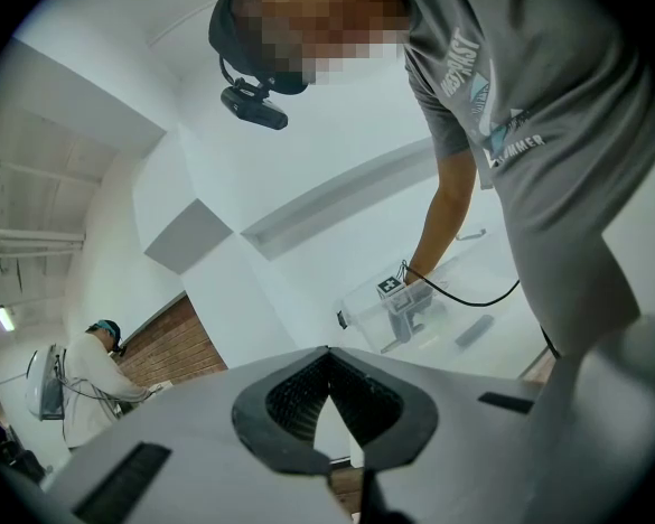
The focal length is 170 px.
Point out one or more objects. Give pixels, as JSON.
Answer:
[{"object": "clear plastic box", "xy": [362, 309]}]

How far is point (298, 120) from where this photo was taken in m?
0.531

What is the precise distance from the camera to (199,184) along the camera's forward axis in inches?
20.47

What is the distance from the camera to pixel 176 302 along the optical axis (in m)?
0.857

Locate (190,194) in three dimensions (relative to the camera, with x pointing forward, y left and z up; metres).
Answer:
(0.488, 0.490, 0.244)

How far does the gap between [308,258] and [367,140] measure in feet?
1.696

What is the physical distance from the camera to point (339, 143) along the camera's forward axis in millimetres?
542

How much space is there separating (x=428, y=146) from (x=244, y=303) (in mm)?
1057

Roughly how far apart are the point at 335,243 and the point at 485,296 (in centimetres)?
65.6

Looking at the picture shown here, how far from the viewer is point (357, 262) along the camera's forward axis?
696mm

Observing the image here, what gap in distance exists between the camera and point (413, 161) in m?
0.633

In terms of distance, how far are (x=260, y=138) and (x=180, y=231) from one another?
473 mm

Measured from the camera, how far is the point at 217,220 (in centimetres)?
56.0

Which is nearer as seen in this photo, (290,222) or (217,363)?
(290,222)

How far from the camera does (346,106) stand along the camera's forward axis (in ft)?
1.701

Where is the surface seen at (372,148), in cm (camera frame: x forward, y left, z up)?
(54.3, -16.4, 41.9)

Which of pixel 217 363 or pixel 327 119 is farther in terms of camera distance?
pixel 217 363
